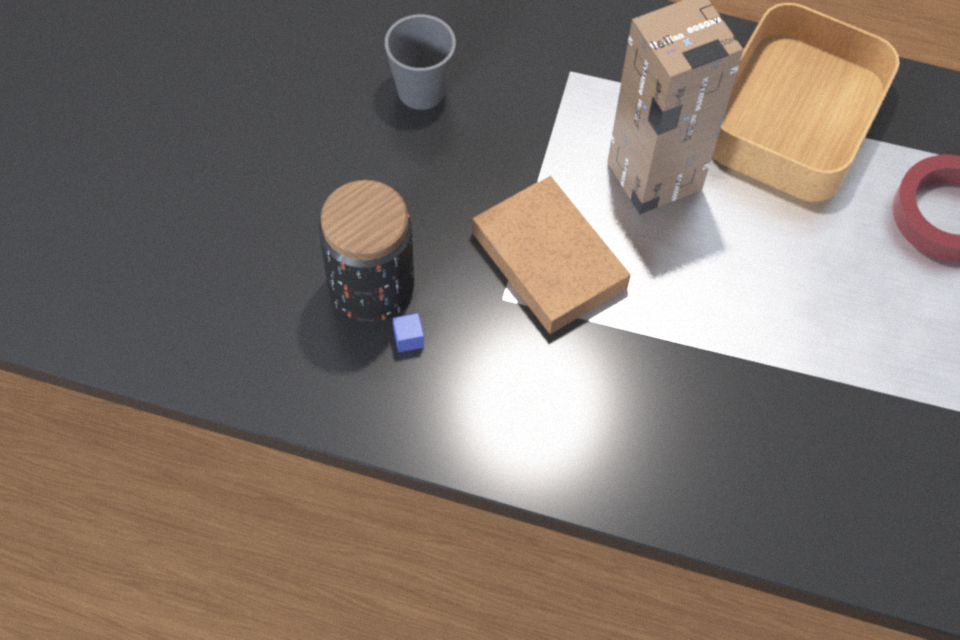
pixel x=783, y=15/the jar at x=367, y=250 closer to camera: the jar at x=367, y=250
depth to the box at x=550, y=254: 4.3 ft
the bin at x=804, y=101 distance from lens: 4.7 ft
sensor-to-cube at x=408, y=332 distance: 4.2 ft
